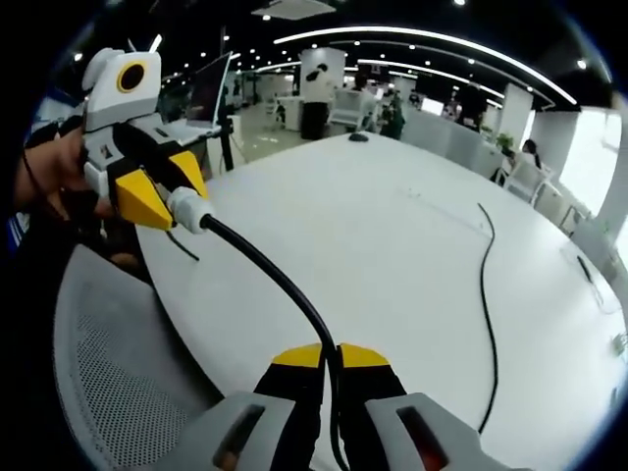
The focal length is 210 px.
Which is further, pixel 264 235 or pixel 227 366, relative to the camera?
pixel 264 235

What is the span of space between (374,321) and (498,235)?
0.469 meters

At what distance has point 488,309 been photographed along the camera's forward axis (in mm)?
262

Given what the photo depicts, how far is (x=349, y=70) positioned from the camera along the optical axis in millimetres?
3897

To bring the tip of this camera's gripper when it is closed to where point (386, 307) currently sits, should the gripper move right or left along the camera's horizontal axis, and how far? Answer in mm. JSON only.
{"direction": "right", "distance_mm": 85}

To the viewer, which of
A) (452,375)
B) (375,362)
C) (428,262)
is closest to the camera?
(375,362)

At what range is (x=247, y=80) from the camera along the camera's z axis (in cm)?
394.2

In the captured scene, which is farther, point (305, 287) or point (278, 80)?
point (278, 80)

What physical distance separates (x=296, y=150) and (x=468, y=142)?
900 millimetres

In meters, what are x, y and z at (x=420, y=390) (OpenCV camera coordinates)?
(0.117, 0.175, 0.182)

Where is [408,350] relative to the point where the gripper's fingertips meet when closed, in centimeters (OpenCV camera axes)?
(10.6, 7.5, 9.9)

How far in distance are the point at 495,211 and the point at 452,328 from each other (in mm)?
550

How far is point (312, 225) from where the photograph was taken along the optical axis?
40.1cm

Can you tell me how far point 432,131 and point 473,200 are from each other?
57.7cm

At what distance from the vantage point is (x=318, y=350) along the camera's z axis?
0.093 meters

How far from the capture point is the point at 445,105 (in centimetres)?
223.4

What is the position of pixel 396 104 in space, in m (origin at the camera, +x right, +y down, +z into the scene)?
(0.940, -1.771, 2.086)

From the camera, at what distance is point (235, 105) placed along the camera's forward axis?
4.239 meters

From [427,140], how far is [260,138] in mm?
3357

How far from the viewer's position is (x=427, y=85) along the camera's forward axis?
2.234 m

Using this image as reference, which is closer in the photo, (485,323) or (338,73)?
(485,323)

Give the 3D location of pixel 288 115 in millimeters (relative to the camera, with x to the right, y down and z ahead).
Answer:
(-673, -2539, 3504)

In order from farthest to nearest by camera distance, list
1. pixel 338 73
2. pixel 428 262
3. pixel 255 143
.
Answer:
pixel 338 73 > pixel 255 143 > pixel 428 262

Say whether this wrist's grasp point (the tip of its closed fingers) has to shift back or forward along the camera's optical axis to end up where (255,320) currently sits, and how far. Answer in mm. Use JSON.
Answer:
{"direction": "forward", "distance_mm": 123}

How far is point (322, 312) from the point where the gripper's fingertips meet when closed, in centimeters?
14.3

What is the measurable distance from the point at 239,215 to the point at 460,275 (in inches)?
18.08

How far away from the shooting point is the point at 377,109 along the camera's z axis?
274.4cm
